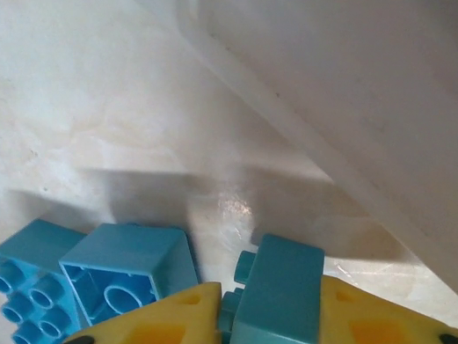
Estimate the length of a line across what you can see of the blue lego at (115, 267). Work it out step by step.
Physical span ≈ 3.6 cm
Opposite edges: (71, 285), (186, 239)
Apparent span = √((186 - 71)² + (285 - 239)²) = 124 px
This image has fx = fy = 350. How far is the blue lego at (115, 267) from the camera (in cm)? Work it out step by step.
Distance = focal length × physical span / apparent span = 350 × 3.6 / 124 = 10.2 cm
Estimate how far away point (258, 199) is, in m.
0.100
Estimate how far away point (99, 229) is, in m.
0.112
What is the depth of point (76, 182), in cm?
11.7
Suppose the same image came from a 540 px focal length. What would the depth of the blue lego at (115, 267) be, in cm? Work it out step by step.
Distance = focal length × physical span / apparent span = 540 × 3.6 / 124 = 15.7 cm
